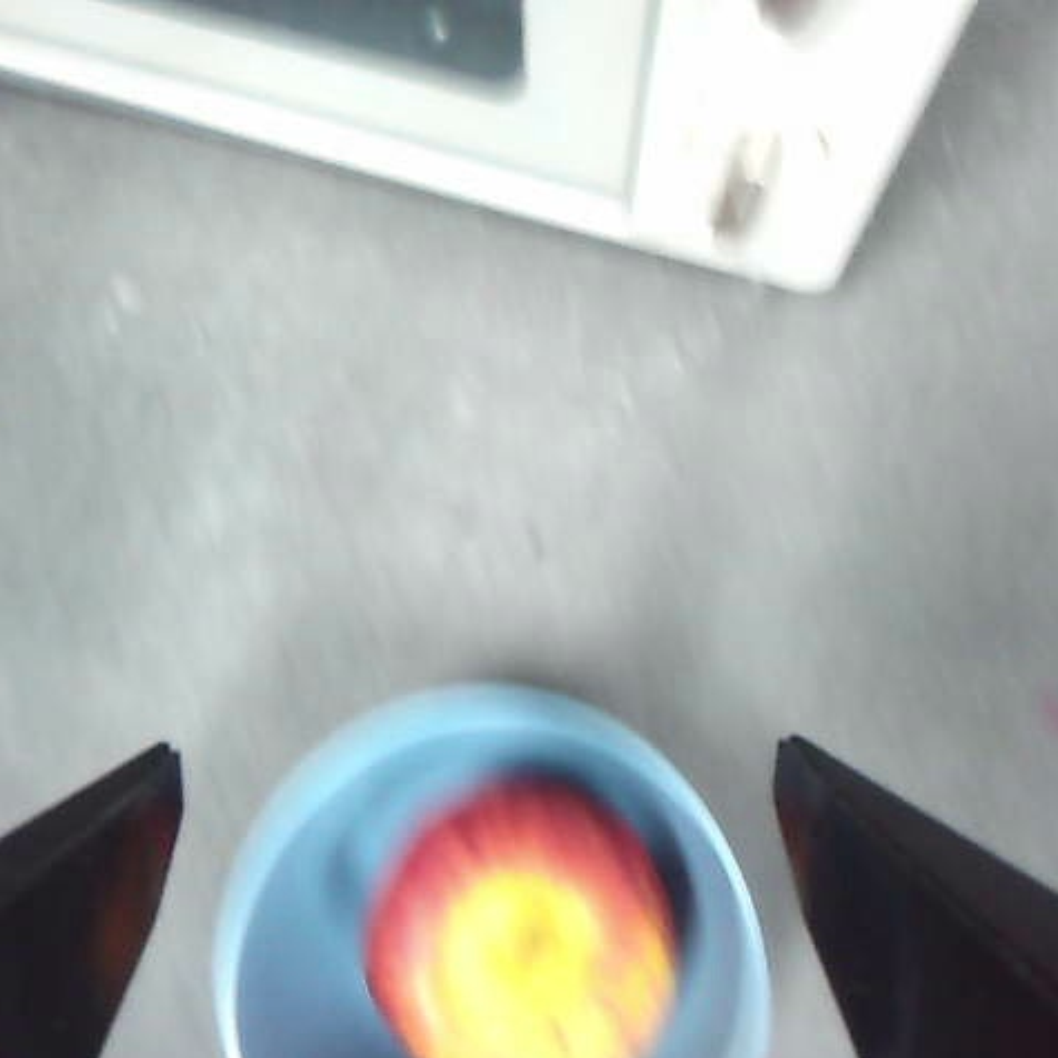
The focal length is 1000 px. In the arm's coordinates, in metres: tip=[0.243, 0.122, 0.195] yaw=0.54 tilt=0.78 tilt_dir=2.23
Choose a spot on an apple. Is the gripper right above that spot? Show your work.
Apple: pixel (522, 952)
Where the gripper would land: (533, 853)
Error right in the image: about -0.002 m
Error up in the image: about -0.020 m
Image right, in the arm's axes = (cos(yaw), sin(yaw)) = (cos(0.54), sin(0.54)) = (0.858, 0.514)
Image up, in the arm's axes = (-sin(yaw), cos(yaw)) = (-0.514, 0.858)
Move = error right * image right + error up * image up = -0.002 * (0.858, 0.514) + (-0.020) * (-0.514, 0.858) = (0.009, -0.018) m
Goal = tip + move = (0.243, 0.122) + (0.009, -0.018) = (0.252, 0.104) m
Distance to move = sqrt(0.009^2 + (-0.018)^2) = 0.02012 m
Lined up (within 0.02 m)? 0.02012 >= 0.02, so no
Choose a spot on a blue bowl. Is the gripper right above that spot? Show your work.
Blue bowl: pixel (290, 985)
Where the gripper would land: (533, 853)
Error right in the image: about -0.059 m
Error up in the image: about -0.028 m
Image right, in the arm's axes = (cos(yaw), sin(yaw)) = (cos(0.54), sin(0.54)) = (0.858, 0.514)
Image up, in the arm's axes = (-sin(yaw), cos(yaw)) = (-0.514, 0.858)
Move = error right * image right + error up * image up = -0.059 * (0.858, 0.514) + (-0.028) * (-0.514, 0.858) = (-0.036, -0.054) m
Goal = tip + move = (0.243, 0.122) + (-0.036, -0.054) = (0.207, 0.068) m
Distance to move = sqrt((-0.036)^2 + (-0.054)^2) = 0.065 m
Lined up (within 0.02 m)? 0.065 >= 0.02, so no
